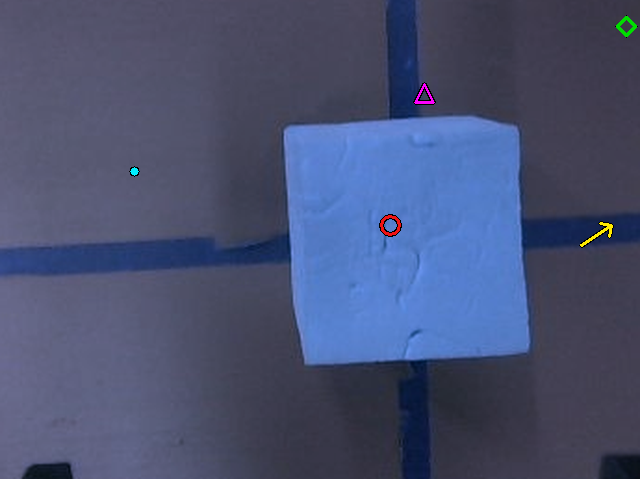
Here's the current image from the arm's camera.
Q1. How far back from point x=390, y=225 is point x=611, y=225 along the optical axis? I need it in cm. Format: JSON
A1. {"result_cm": 6.5}

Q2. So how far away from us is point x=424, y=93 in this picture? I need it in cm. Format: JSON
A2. {"result_cm": 27.9}

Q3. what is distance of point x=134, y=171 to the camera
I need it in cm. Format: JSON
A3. {"result_cm": 27.8}

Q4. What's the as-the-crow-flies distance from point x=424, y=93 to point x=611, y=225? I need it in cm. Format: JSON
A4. {"result_cm": 7.6}

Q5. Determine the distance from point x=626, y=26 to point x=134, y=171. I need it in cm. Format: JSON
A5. {"result_cm": 16.6}

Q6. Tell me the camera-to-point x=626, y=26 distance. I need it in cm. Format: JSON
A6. {"result_cm": 27.9}

